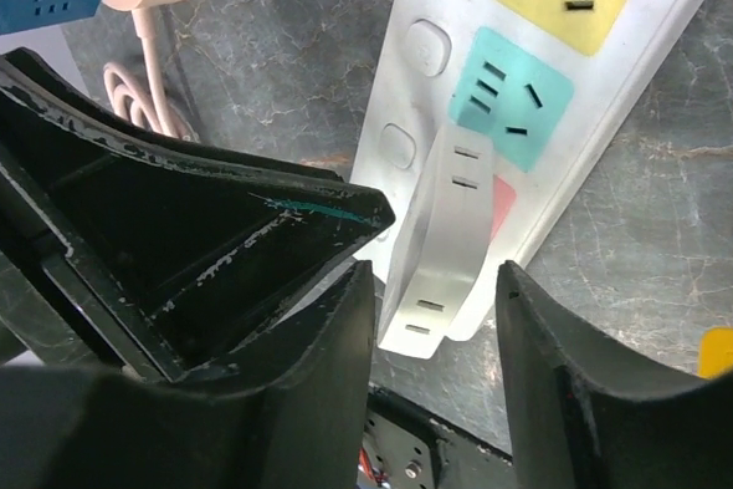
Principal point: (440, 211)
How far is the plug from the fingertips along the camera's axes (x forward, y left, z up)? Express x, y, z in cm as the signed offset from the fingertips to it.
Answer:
-1.4, -0.4, 1.0
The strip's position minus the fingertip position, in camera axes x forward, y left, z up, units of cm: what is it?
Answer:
1.3, -0.9, 6.2
